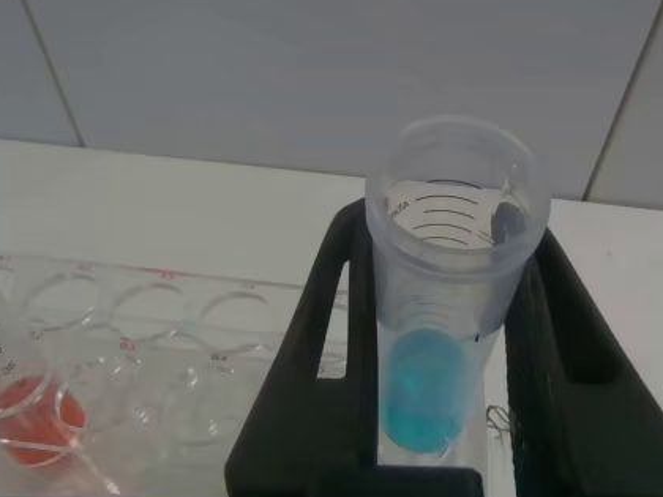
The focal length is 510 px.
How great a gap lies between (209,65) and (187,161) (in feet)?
0.283

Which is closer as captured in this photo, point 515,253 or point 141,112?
point 515,253

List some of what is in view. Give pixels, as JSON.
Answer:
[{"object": "clear rack", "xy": [130, 346]}]

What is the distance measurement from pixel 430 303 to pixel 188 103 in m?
0.331

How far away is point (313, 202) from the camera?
0.381 meters

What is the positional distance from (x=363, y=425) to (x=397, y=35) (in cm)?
29.7

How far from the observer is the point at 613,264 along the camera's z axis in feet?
1.075

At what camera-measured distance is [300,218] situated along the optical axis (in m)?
0.370

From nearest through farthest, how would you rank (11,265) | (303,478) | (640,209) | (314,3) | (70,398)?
(303,478), (70,398), (314,3), (11,265), (640,209)

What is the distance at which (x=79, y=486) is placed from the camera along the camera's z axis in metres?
0.238

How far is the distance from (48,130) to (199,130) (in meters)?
0.125

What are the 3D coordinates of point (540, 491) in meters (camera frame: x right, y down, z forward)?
(0.031, 0.037, 0.074)

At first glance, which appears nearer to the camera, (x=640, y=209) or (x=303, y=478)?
(x=303, y=478)

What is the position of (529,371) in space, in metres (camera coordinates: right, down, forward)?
(0.034, 0.021, 0.085)

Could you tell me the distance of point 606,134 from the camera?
33.7 cm

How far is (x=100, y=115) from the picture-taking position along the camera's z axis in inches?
16.11

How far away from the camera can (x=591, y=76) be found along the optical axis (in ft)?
1.025

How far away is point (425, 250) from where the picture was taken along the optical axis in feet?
0.303
